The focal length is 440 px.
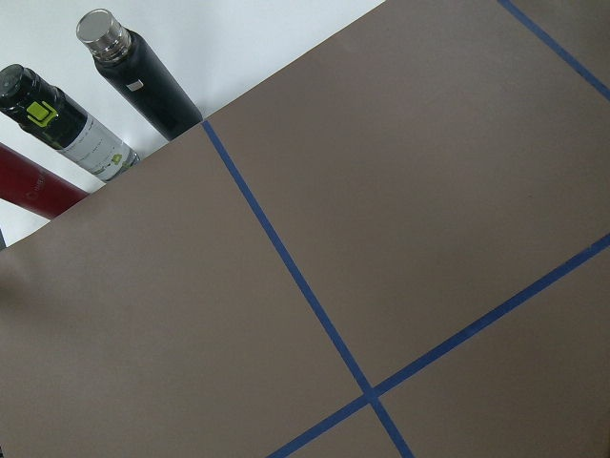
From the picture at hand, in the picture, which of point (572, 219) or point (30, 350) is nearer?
point (572, 219)

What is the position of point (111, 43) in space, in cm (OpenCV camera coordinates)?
(-23.3, -22.6, 53.2)

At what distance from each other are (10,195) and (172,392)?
33.6 cm

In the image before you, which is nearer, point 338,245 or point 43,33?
point 338,245

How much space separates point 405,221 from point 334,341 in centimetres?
15.5

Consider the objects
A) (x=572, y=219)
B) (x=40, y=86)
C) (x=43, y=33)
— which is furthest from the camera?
(x=43, y=33)

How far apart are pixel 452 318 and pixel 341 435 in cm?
16.5

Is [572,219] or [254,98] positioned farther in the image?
[254,98]

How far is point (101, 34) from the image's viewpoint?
1.711 ft

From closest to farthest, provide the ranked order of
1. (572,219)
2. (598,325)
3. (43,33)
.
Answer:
(598,325), (572,219), (43,33)

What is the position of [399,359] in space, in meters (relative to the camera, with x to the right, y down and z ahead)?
(0.098, 0.133, 0.459)

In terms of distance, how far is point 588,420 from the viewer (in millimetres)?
409

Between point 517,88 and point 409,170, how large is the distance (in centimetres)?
16.1

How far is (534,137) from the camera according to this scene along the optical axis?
49.9 cm

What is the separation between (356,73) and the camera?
1.875ft

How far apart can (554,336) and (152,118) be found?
57.2cm

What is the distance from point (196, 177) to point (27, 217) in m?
0.34

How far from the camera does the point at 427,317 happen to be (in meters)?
0.47

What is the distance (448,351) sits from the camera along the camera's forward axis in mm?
452

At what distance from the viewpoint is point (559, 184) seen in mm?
478

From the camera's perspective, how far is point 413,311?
471 millimetres

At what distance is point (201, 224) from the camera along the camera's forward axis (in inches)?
21.77

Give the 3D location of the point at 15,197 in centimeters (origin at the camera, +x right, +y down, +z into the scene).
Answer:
(-38.2, -4.3, 58.2)
